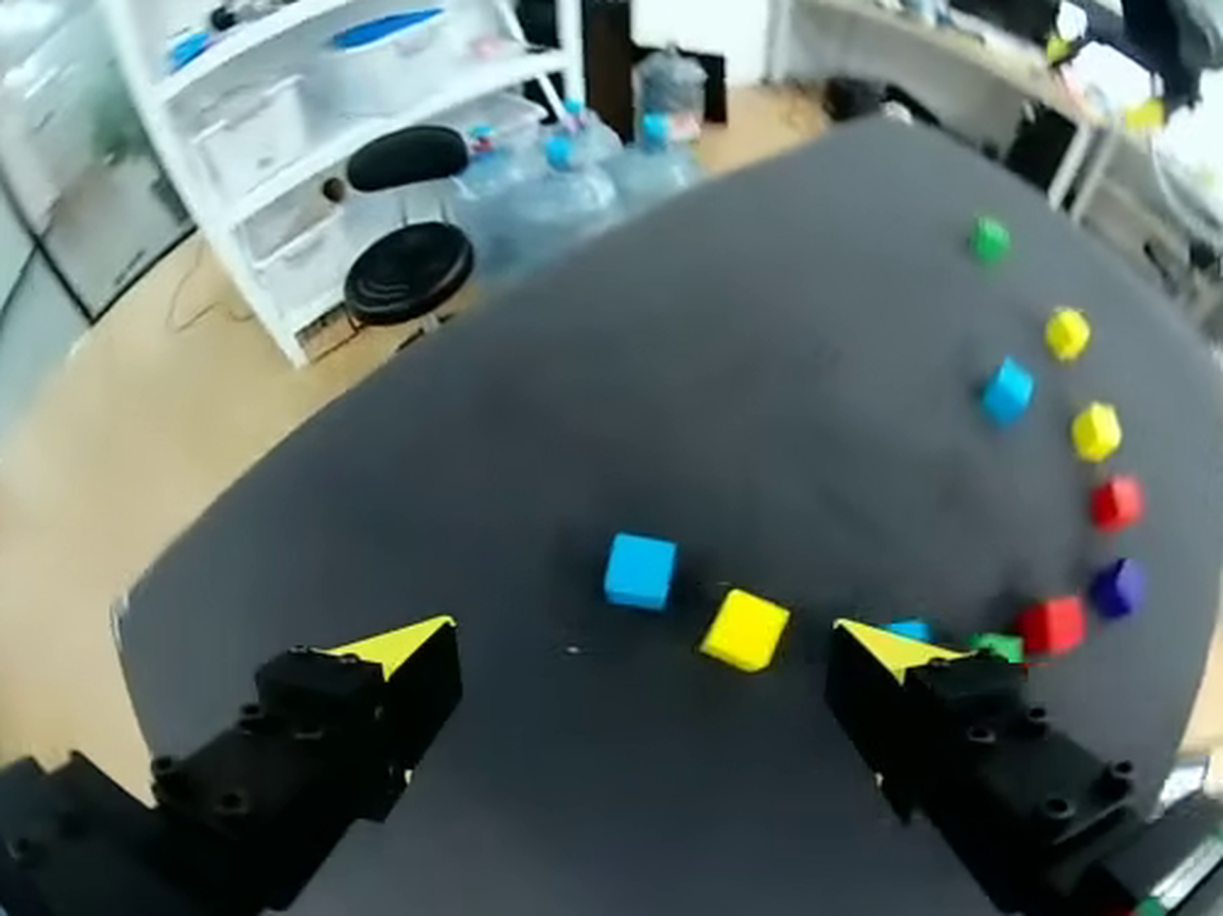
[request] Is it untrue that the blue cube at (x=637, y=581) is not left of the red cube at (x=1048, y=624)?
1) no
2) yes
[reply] 2
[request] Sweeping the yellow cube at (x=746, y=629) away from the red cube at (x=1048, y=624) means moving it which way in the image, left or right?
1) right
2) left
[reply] 2
